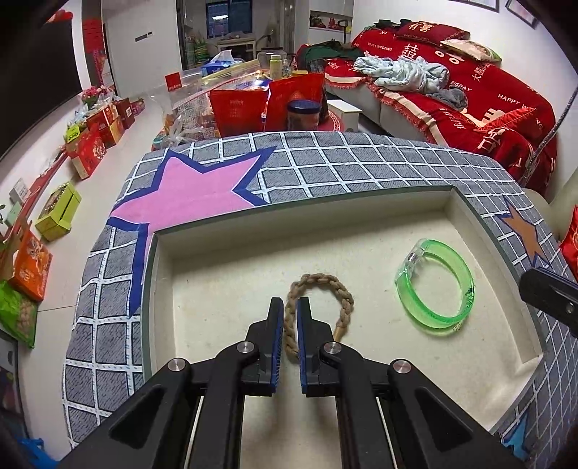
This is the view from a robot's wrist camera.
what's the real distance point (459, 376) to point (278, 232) About 183 mm apart.
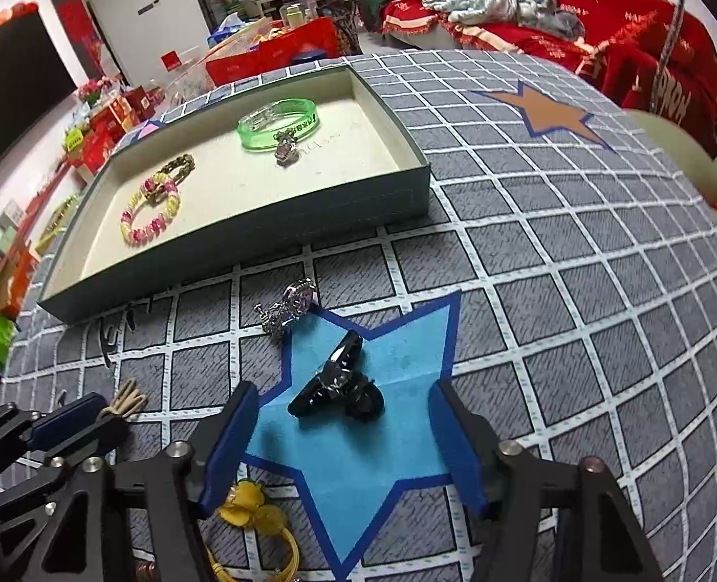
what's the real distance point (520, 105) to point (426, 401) About 307 mm apart.
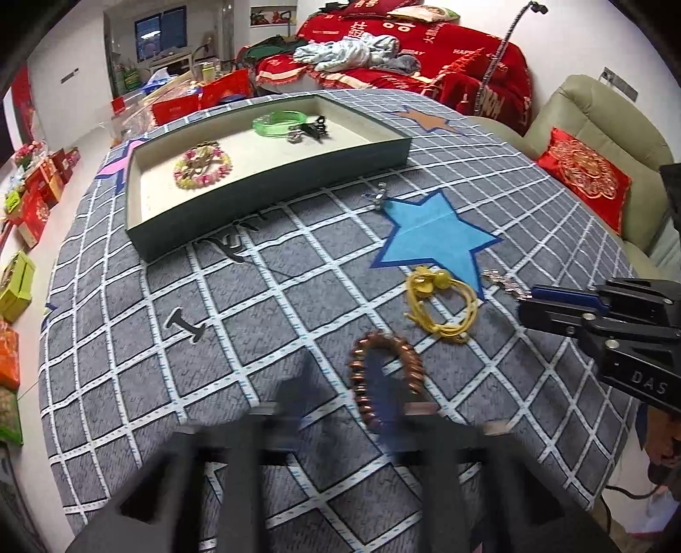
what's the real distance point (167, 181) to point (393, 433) About 313 mm apart.
